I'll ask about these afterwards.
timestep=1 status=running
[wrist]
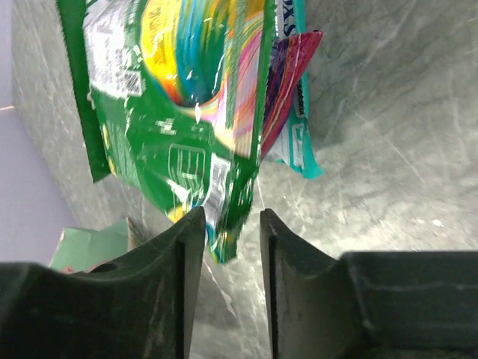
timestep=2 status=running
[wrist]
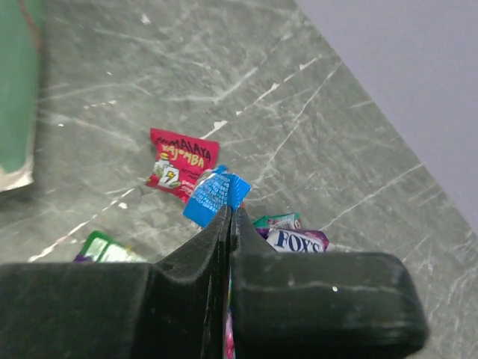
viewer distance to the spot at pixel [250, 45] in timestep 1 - 0.110 meters
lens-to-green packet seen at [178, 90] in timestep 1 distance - 0.140 meters
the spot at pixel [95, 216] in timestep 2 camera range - 0.319 meters
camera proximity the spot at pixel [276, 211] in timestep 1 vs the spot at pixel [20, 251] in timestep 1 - the spot at pixel [276, 211] in timestep 1
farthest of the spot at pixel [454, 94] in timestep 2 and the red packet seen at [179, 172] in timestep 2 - the spot at pixel [454, 94] in timestep 2
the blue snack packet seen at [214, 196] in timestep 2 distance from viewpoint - 0.169 meters
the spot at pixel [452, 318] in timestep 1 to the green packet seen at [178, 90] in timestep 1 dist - 0.133 meters
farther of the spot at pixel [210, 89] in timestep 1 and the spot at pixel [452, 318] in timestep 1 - the spot at pixel [210, 89] in timestep 1
